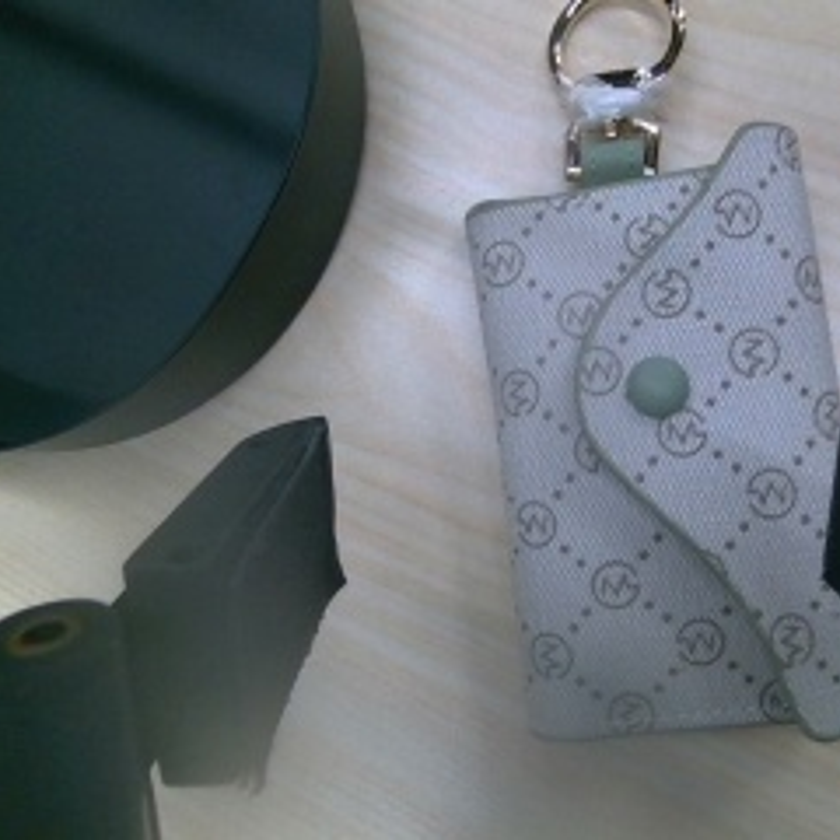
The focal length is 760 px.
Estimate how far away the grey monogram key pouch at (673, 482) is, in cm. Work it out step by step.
Actual size ≈ 9.9 cm
Opposite edges: (627, 183), (711, 726)
Size in pixels = √((711 - 627)² + (726 - 183)²) = 549 px
Depth = focal length · actual size / size in pixels = 760 · 9.9 / 549 = 13.7 cm
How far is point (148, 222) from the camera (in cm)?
16.8
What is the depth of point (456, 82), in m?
0.16
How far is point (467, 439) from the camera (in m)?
0.16
